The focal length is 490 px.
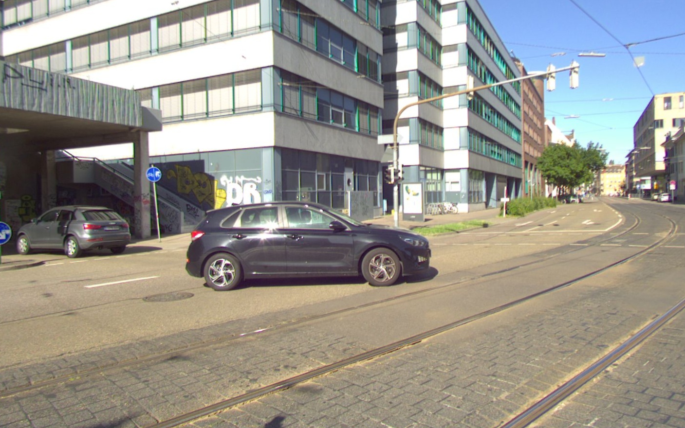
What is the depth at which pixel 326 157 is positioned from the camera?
27452 mm

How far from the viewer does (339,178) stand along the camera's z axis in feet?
95.7

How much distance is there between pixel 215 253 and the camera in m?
8.04

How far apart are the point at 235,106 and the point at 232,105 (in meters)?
0.24

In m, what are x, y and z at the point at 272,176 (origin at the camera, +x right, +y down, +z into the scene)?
(-3.32, -1.76, 23.08)

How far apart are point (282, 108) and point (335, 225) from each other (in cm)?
1653

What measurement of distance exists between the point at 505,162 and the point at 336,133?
1672 inches

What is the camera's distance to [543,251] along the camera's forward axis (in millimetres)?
13174

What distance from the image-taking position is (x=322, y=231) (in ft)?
26.2

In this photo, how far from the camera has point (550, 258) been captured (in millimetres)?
11603

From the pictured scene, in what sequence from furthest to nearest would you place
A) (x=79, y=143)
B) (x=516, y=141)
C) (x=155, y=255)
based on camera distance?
1. (x=516, y=141)
2. (x=79, y=143)
3. (x=155, y=255)

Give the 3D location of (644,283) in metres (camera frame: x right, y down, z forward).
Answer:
(4.87, 1.08, 7.94)

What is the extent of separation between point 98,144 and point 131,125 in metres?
5.12

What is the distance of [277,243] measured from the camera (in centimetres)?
791

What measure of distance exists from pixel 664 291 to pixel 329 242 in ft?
16.6

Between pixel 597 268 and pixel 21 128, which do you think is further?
pixel 21 128

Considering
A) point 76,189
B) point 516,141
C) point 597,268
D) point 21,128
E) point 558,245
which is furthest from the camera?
point 516,141

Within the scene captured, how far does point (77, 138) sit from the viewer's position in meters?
22.8

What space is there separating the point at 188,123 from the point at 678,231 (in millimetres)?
23149

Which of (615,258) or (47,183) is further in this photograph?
(47,183)

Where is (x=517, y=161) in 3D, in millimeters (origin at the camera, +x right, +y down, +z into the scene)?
(26861, -7963, 74830)

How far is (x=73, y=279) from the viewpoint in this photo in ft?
35.8
